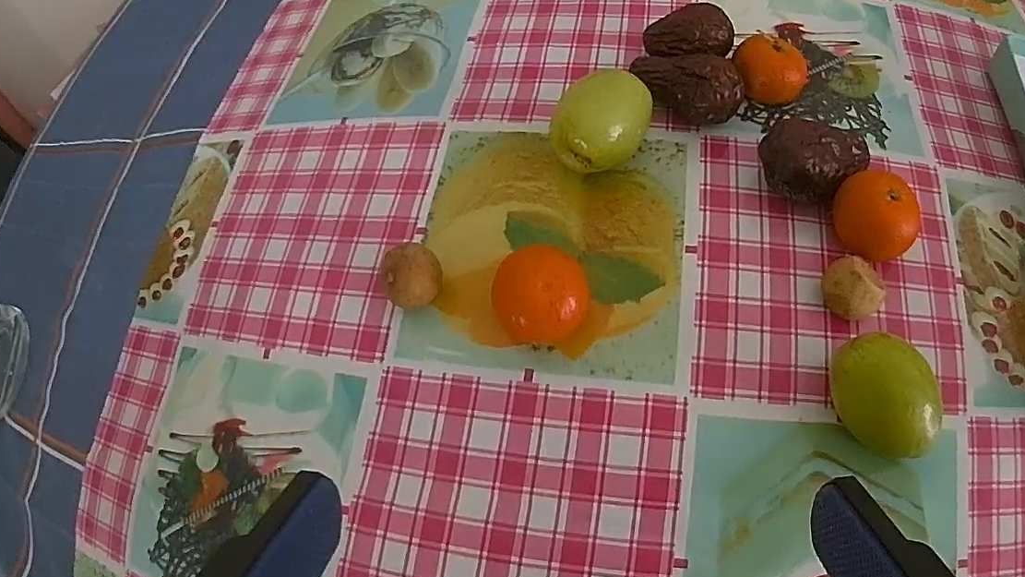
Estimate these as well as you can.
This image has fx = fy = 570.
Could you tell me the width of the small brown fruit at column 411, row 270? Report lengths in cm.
2.4 cm

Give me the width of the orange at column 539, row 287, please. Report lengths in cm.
3.6 cm

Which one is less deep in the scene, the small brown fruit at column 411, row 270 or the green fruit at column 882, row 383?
the green fruit

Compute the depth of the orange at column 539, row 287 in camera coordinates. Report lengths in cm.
20.2 cm

